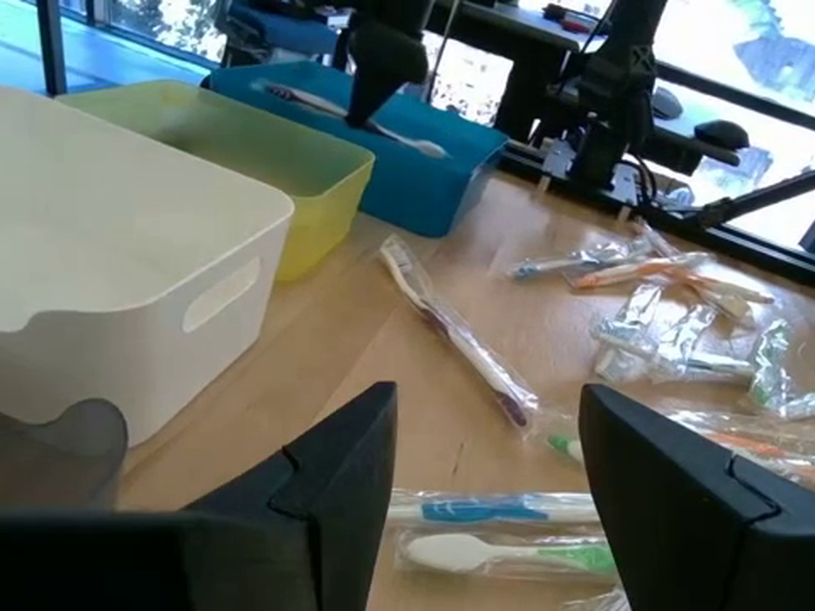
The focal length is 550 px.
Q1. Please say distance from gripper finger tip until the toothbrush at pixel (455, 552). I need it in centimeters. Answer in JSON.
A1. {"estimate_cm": 13.7}

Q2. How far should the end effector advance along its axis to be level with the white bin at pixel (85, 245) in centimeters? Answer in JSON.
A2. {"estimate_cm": 23.2}

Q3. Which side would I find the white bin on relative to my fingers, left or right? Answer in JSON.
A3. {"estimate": "left"}

